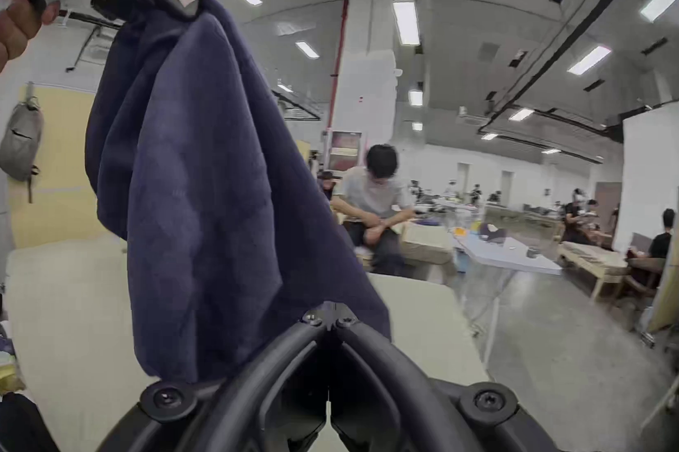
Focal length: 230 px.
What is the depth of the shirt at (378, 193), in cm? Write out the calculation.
Actual span ≈ 51.4 cm
Edge pixels: (343, 177), (409, 207)
Span in pixels = √((409 − 343)² + (207 − 177)²) = 72 px
Distance = focal length × actual span ÷ span in pixels = 230 × 51.4 ÷ 72 = 164.2 cm
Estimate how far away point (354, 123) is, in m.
4.106
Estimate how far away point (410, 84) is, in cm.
850.9
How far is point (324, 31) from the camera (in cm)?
574.1
